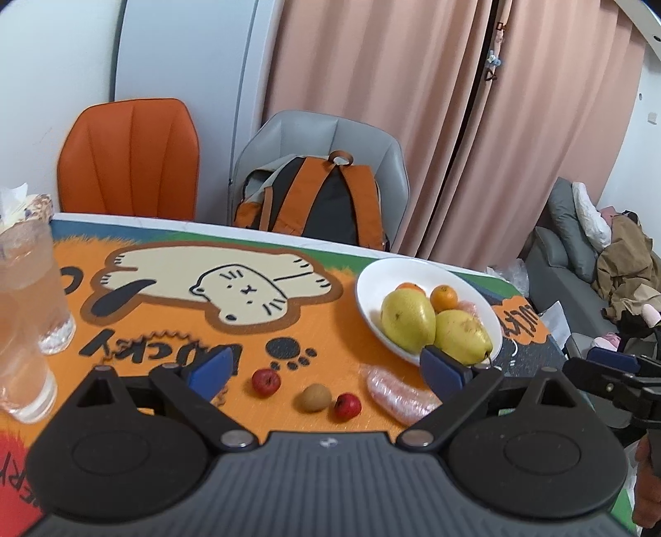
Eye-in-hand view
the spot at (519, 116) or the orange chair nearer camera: orange chair
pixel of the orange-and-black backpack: (322, 198)
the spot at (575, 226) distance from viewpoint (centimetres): 155.5
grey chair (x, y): (360, 136)
